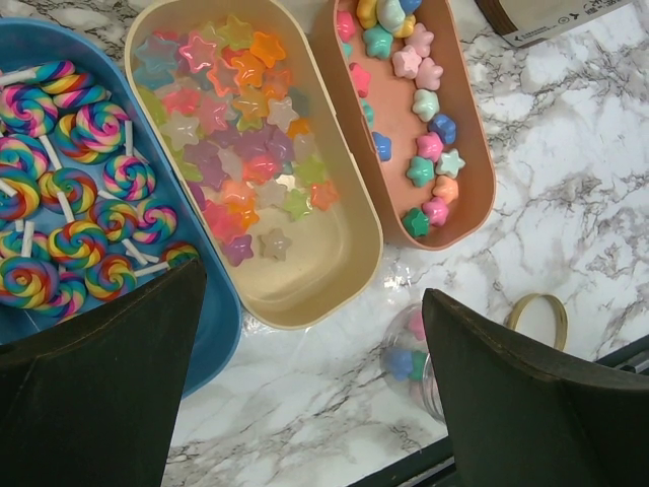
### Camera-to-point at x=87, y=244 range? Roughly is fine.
20 cm

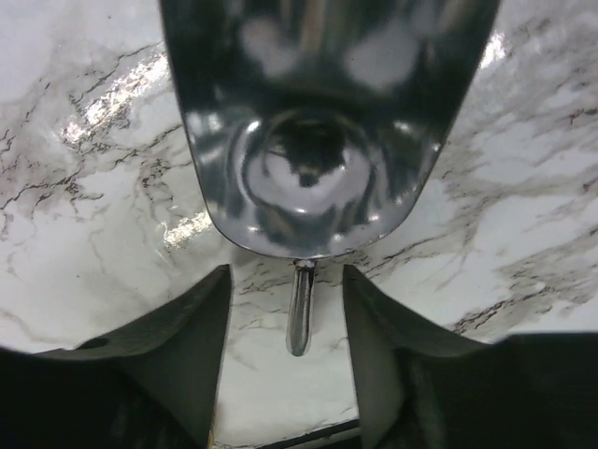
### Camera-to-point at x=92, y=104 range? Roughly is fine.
13 cm

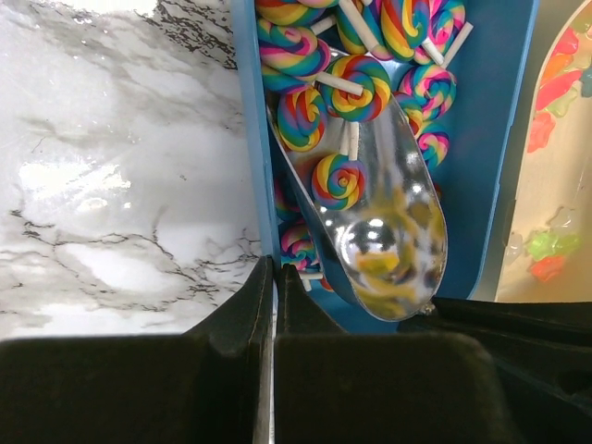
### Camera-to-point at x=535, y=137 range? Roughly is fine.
19 cm

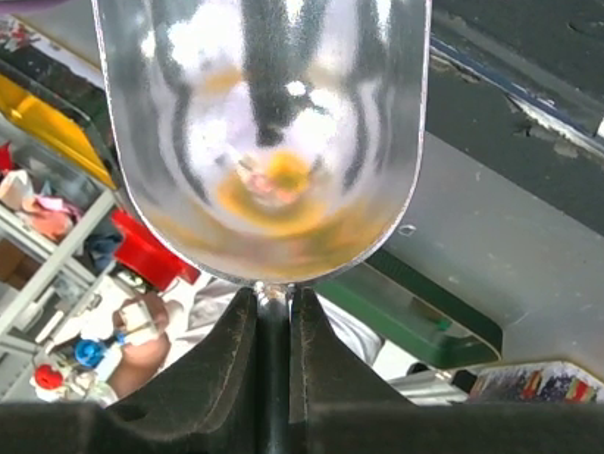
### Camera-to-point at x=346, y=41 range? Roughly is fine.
12 cm

